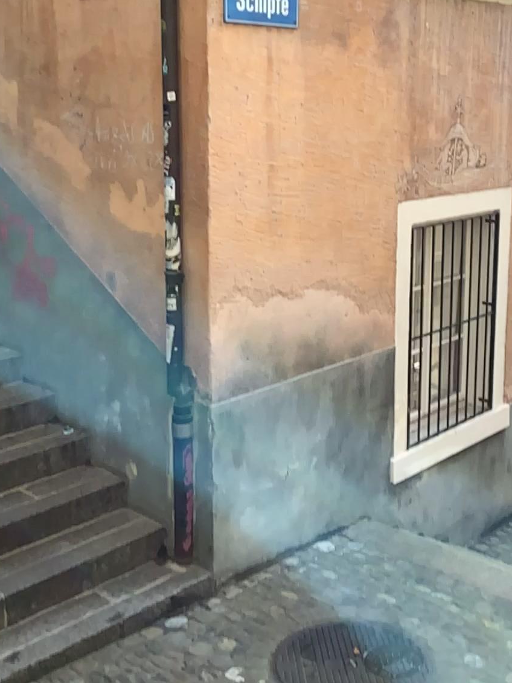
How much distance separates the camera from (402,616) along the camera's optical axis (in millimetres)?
4672

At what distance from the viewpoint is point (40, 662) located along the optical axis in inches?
167

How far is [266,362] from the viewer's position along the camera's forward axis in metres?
4.98

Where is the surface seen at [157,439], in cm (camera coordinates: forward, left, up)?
(505, 50, -50)

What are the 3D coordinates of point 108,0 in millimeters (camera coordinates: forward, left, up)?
(4608, 721, 1653)

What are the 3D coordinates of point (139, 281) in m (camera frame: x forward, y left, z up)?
(4.87, 0.58, 0.30)

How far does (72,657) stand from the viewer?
14.2 ft

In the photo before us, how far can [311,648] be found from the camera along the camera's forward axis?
14.5ft

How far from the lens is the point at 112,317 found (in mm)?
5045

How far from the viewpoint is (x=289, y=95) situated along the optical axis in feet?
15.4

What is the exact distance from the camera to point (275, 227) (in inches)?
190

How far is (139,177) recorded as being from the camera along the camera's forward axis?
4.71m
